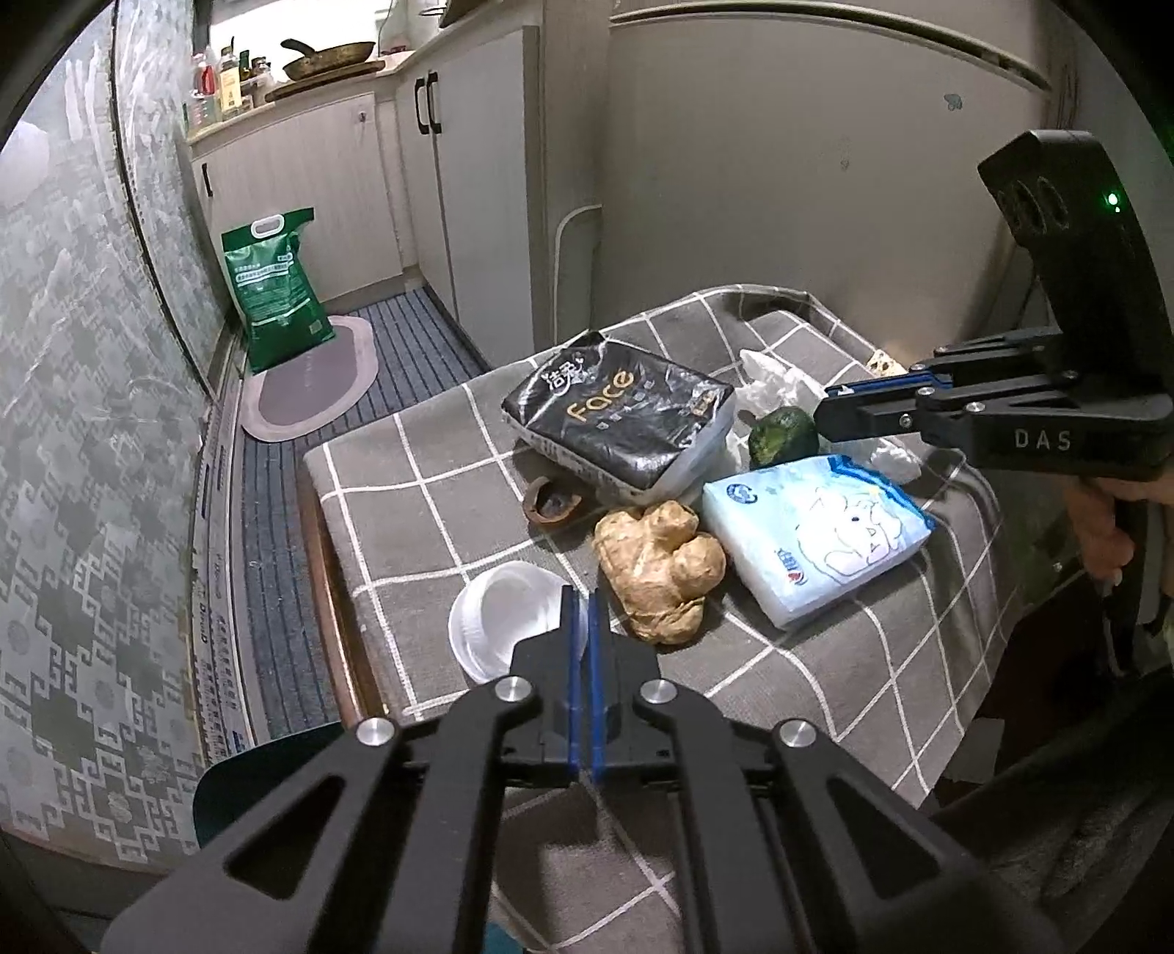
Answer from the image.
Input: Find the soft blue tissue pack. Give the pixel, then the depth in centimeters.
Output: (815, 535), 12.3 centimeters
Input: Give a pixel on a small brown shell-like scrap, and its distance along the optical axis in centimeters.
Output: (551, 503), 16.1 centimeters
